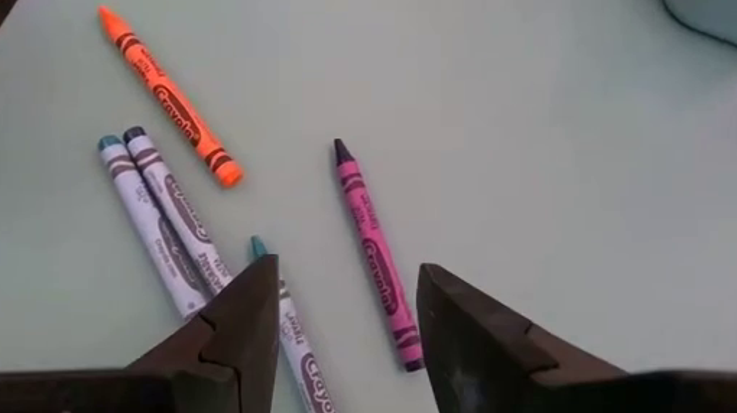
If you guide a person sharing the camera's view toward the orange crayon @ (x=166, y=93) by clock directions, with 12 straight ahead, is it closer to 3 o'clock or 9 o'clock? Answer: 9 o'clock
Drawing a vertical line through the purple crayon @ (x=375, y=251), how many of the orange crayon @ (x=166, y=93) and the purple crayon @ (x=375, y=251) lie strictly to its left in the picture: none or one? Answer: one
